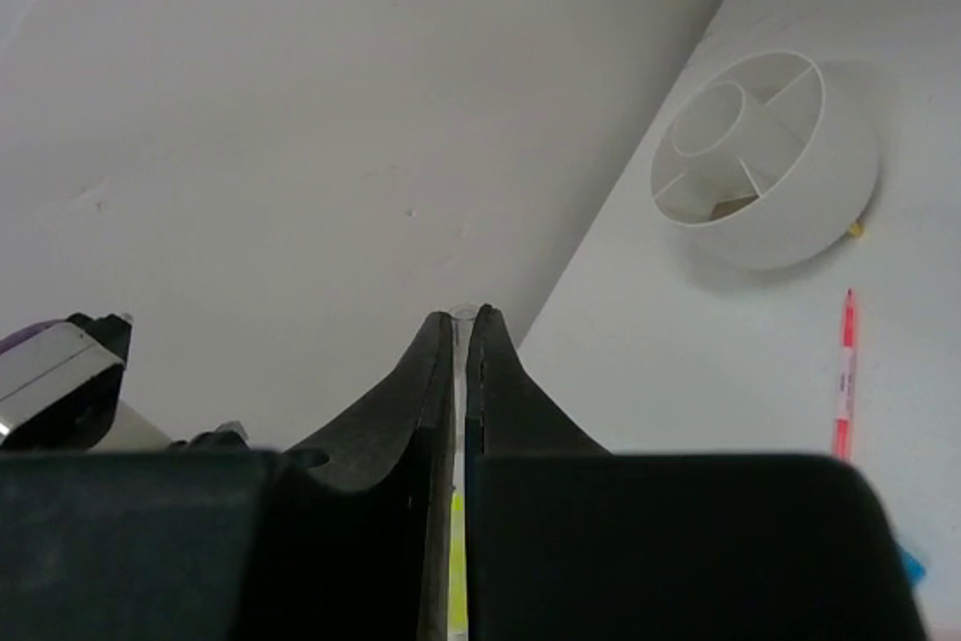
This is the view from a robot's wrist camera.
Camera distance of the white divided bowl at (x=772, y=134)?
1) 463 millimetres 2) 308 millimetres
1) 463 millimetres
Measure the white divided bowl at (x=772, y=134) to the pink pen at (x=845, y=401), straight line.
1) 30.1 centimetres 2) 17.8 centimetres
2) 17.8 centimetres
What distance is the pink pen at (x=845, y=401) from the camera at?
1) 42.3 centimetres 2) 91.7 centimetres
1) 42.3 centimetres
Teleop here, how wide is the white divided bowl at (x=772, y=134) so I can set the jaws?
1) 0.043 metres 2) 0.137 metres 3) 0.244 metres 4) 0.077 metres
2) 0.137 metres
